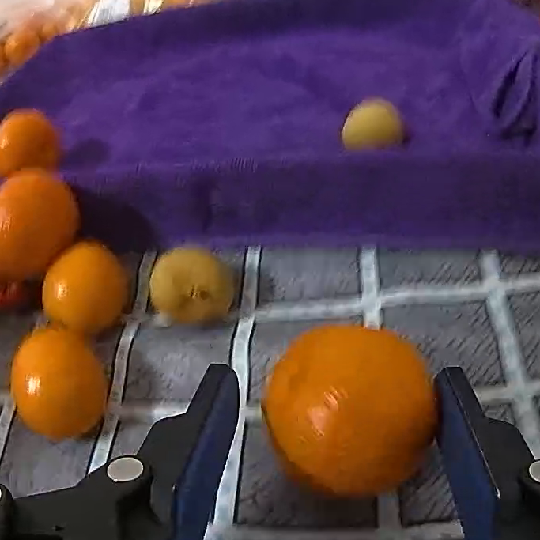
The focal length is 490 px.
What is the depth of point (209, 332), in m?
0.156
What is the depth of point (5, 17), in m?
0.350
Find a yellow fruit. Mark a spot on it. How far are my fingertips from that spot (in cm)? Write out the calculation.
Where the fingertips would meet: at (337, 387), depth ≈ 12.9 cm
Yellow fruit: at (192, 285), depth ≈ 14.7 cm
Ahead = object depth − fingertip depth = 14.7 − 12.9 = 1.8 cm
Right of the fingertips ≈ -4.5 cm
Down from the fingertips ≈ -2.7 cm
Distance = √(ahead² + right² + down²) = √(1.8² + (-4.5)² + (-2.7)²) = 5.5 cm
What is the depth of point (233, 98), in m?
0.258
